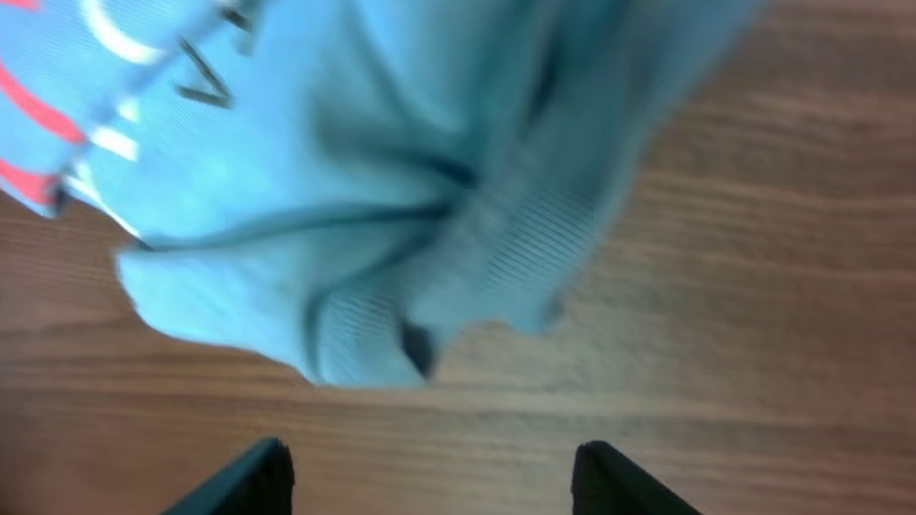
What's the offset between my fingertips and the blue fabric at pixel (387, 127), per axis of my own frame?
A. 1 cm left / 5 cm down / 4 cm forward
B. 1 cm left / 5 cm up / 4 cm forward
B.

